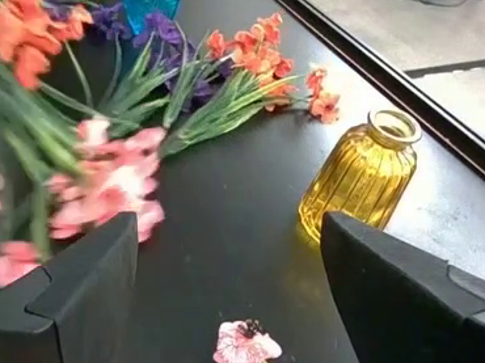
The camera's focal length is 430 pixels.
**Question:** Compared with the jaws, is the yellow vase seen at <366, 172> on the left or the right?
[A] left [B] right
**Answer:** B

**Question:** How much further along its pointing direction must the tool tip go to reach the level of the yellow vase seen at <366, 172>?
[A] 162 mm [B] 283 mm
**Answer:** A

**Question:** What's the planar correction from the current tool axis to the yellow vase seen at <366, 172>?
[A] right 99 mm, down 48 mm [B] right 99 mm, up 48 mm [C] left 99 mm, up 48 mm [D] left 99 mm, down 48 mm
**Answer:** A

